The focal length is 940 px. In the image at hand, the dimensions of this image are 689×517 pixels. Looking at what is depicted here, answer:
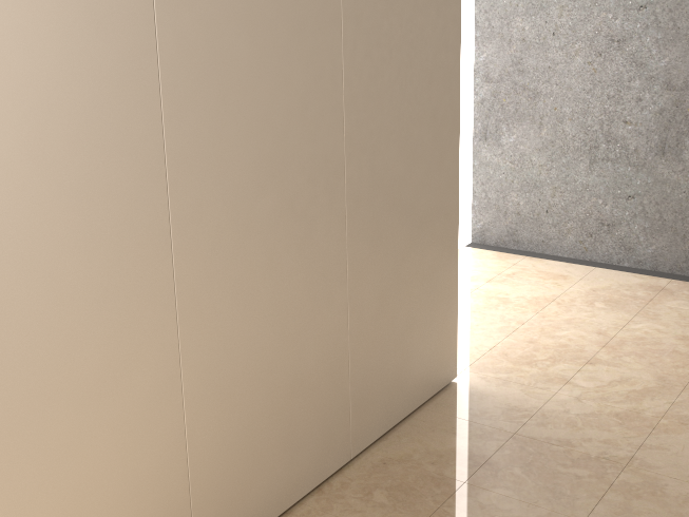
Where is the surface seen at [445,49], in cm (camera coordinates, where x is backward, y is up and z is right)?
(-341, 76, 37)

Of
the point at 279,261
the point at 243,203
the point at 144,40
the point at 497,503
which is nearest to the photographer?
the point at 144,40

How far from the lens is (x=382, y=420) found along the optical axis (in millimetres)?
3436

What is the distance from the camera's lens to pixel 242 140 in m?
2.52

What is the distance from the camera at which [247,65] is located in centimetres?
249

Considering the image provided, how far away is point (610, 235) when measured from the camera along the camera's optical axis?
5293 millimetres

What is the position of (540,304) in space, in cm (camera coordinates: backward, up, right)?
(-474, -23, 97)

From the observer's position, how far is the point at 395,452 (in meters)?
3.36

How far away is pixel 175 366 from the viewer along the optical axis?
2438 millimetres

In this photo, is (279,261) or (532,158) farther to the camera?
(532,158)

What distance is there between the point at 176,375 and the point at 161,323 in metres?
0.16

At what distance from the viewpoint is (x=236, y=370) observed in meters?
2.66

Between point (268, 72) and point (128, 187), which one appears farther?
point (268, 72)

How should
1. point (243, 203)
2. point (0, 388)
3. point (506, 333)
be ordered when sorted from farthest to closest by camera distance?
point (506, 333)
point (243, 203)
point (0, 388)

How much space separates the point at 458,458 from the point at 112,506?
140cm

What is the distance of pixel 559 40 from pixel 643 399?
223cm

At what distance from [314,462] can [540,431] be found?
91 centimetres

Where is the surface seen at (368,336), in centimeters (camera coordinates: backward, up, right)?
(-326, -27, 8)

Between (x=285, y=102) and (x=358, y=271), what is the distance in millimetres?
715

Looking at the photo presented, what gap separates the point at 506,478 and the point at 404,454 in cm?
36

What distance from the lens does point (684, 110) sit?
490 centimetres

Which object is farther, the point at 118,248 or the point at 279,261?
the point at 279,261

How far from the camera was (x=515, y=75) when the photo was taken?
17.5 feet
